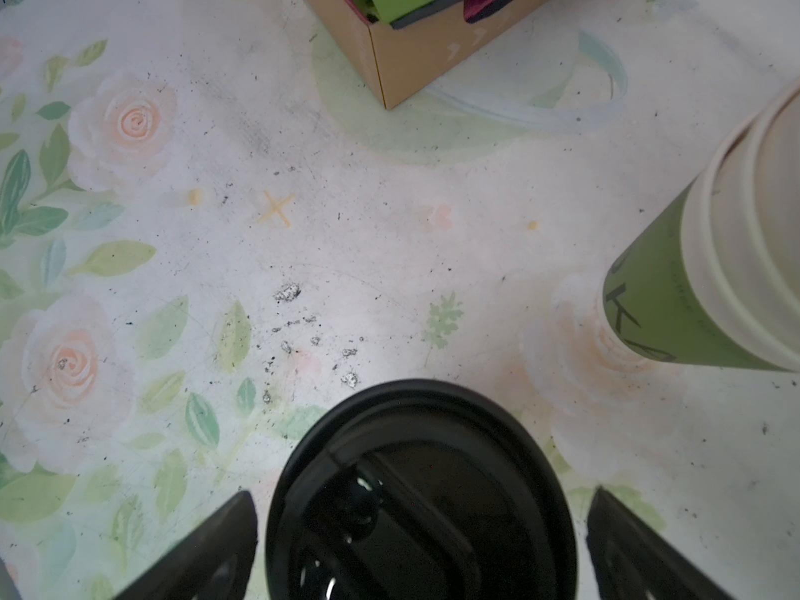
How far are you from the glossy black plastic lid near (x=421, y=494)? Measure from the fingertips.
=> approx. 12 mm
